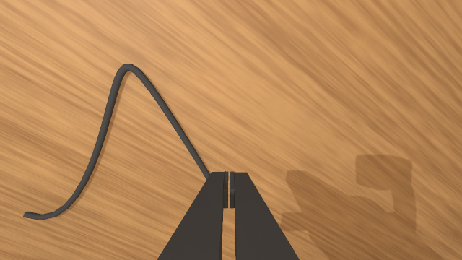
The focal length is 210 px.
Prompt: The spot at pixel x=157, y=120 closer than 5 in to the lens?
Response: No.

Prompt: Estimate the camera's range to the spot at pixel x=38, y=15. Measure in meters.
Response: Somewhere near 0.170 m.

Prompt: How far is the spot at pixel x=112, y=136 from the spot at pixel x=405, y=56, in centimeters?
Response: Looks like 28.5 cm.

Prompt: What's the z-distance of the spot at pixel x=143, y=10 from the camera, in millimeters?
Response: Roughly 170 mm.

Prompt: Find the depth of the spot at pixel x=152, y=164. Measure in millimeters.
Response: Estimated at 223 mm.

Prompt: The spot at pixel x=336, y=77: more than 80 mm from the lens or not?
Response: Yes.

